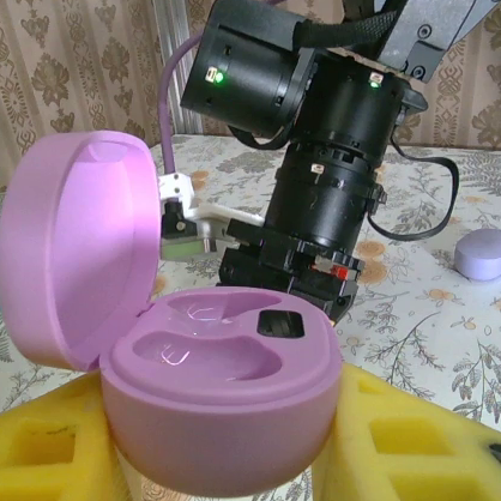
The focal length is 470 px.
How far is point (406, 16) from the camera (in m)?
0.220
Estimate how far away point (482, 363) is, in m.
0.318
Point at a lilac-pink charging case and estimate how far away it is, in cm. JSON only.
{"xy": [219, 409], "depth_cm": 6.3}
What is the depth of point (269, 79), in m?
0.248
